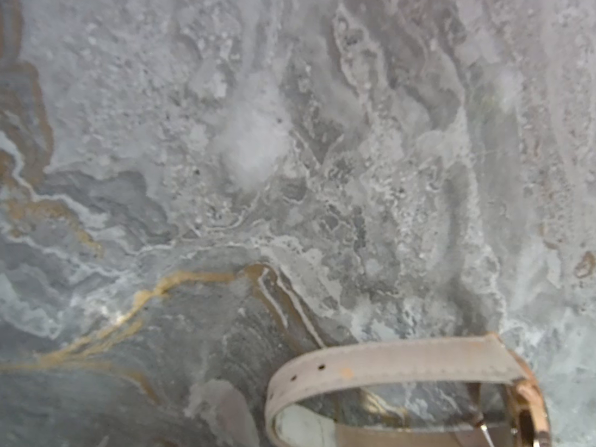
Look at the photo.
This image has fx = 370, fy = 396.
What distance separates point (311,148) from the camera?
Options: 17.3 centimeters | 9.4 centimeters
9.4 centimeters
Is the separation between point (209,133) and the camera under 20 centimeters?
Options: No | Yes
Yes
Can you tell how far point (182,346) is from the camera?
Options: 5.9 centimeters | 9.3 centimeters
9.3 centimeters
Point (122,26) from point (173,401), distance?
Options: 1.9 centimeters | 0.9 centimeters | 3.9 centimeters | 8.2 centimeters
8.2 centimeters
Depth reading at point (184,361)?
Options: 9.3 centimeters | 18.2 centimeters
9.3 centimeters
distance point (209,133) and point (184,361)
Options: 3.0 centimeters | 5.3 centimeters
5.3 centimeters
